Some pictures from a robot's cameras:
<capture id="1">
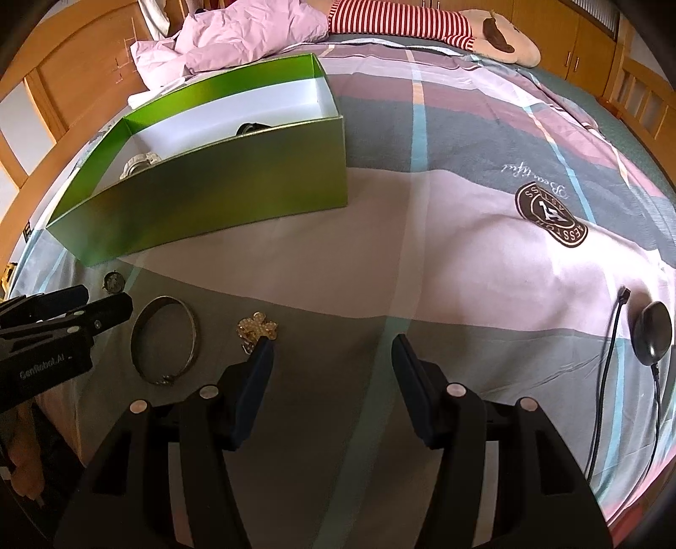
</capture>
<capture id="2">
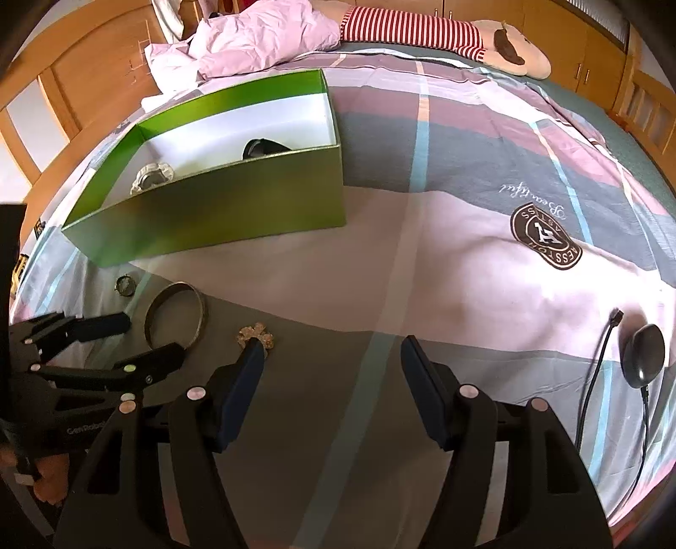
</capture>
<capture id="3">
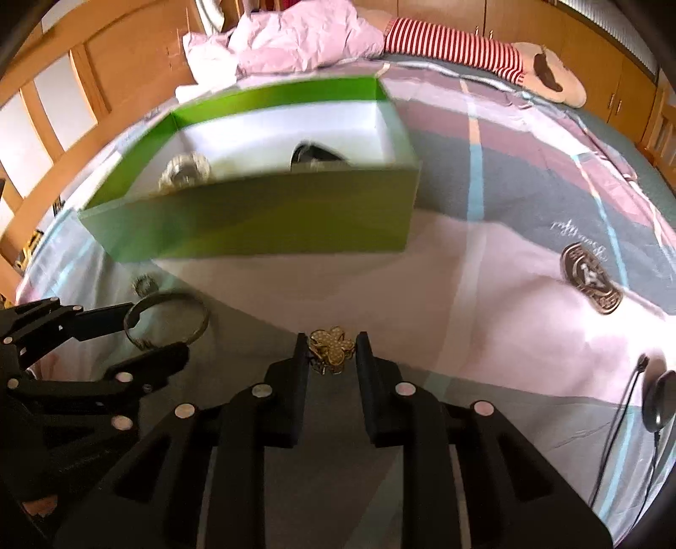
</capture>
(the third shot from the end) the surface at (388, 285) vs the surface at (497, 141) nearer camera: The surface at (388, 285).
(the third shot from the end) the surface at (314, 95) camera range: 26.7 cm.
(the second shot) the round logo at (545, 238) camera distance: 17.5 cm.
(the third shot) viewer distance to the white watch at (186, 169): 22.1 cm.
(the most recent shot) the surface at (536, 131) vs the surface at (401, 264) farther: The surface at (536, 131).
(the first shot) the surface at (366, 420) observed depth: 11.5 cm.
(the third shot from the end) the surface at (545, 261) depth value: 14.7 cm.
